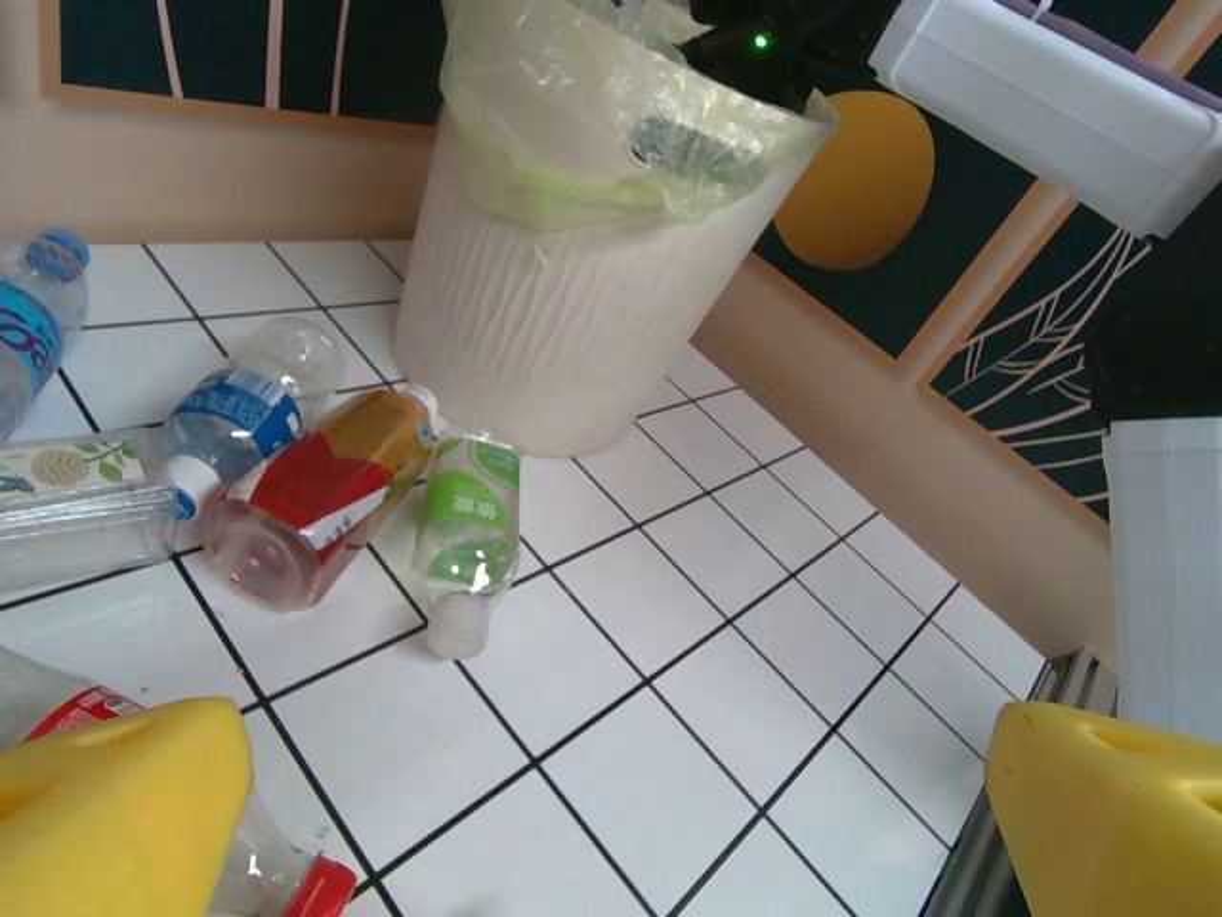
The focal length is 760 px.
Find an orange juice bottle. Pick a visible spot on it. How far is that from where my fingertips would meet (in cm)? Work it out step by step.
Where the fingertips would meet: at (618, 737), depth ≈ 9.4 cm
Orange juice bottle: at (294, 520), depth ≈ 37.1 cm
Ahead = object depth - fingertip depth = 37.1 - 9.4 = 27.7 cm
Right of the fingertips ≈ -15.5 cm
Down from the fingertips ≈ -0.6 cm
Total distance = sqrt(ahead^2 + right^2 + down^2) = sqrt(27.7^2 + (-15.5)^2 + (-0.6)^2) = 31.7 cm
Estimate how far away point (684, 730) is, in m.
0.459
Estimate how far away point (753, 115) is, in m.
0.409
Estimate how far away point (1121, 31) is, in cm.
60.9
